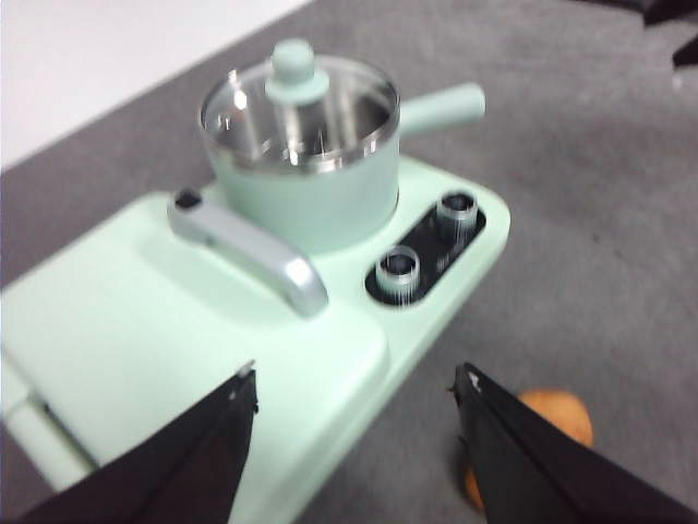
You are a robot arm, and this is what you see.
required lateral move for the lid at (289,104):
left
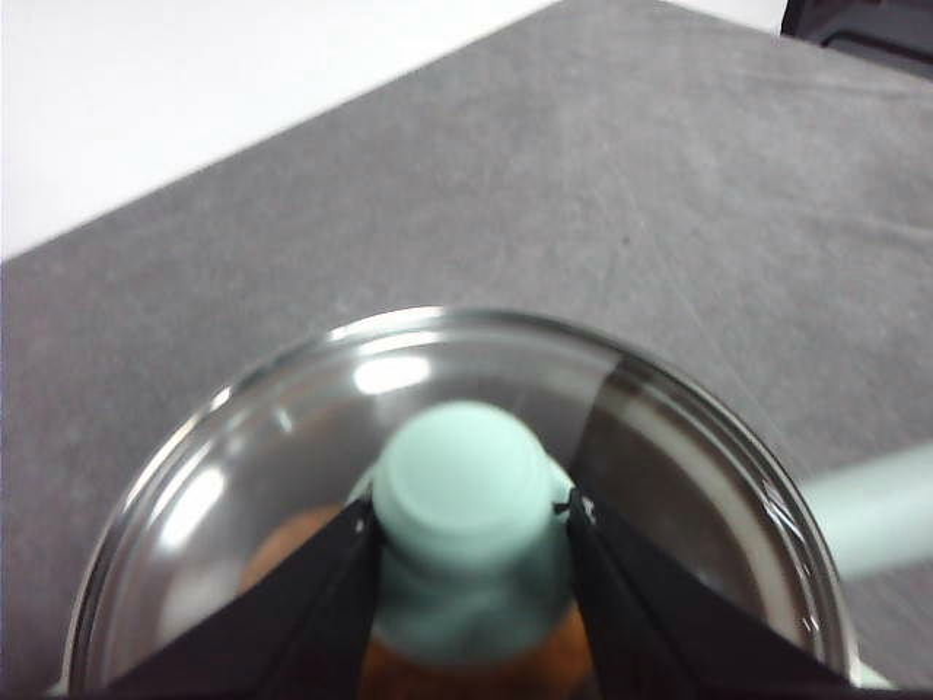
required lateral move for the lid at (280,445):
left
